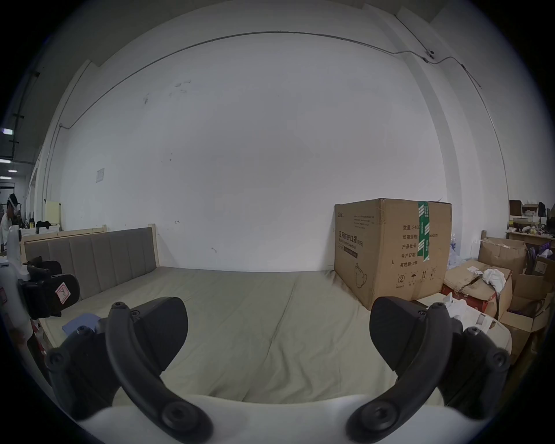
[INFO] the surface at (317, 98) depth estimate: 112 cm
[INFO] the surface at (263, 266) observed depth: 121 cm
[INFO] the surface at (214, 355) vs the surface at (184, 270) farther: the surface at (184, 270)
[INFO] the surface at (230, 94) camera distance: 113 cm
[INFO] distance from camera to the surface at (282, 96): 113 cm
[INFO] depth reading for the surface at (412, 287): 57 cm
